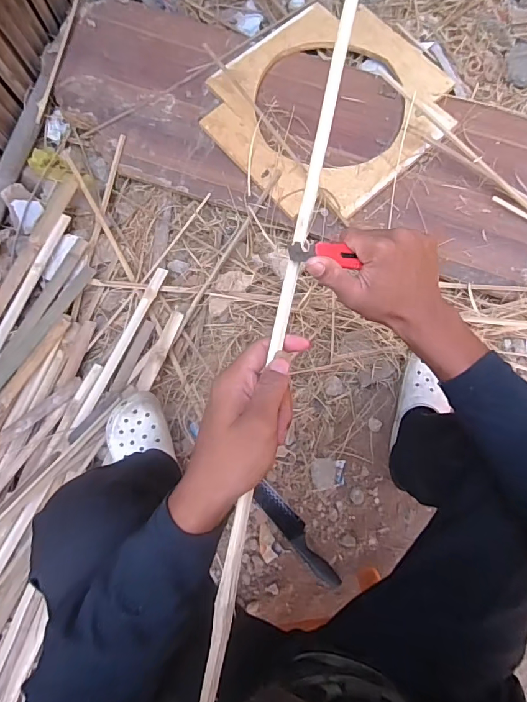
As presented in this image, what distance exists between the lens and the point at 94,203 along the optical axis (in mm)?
882

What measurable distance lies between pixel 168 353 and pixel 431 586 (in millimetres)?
581

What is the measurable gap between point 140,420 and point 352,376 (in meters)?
0.410

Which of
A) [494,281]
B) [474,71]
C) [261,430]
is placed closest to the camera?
[261,430]

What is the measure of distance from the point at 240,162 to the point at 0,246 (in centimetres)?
51.7

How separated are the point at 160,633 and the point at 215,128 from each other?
2.877 feet

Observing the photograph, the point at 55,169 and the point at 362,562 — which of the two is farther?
the point at 55,169

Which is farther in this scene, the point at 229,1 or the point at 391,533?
the point at 229,1

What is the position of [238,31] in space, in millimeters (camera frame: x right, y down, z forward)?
(-61, -783, 962)

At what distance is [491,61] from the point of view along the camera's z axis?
0.899 m

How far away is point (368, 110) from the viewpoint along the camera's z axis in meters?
0.874

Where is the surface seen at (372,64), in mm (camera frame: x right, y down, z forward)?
(251, -660, 895)

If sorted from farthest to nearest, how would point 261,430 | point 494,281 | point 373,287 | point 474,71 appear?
point 474,71, point 494,281, point 373,287, point 261,430

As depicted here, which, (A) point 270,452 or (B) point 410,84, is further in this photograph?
(B) point 410,84

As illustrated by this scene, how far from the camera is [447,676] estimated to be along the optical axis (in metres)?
0.459

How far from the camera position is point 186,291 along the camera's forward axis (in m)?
0.852

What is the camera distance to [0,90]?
0.863 meters

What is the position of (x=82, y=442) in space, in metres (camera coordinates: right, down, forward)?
(-0.318, 0.155, 0.789)

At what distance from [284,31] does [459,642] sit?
1136mm

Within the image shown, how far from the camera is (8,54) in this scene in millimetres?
858

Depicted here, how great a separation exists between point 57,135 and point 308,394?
2.676 feet

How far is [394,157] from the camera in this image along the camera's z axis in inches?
32.49

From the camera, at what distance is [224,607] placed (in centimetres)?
32.2
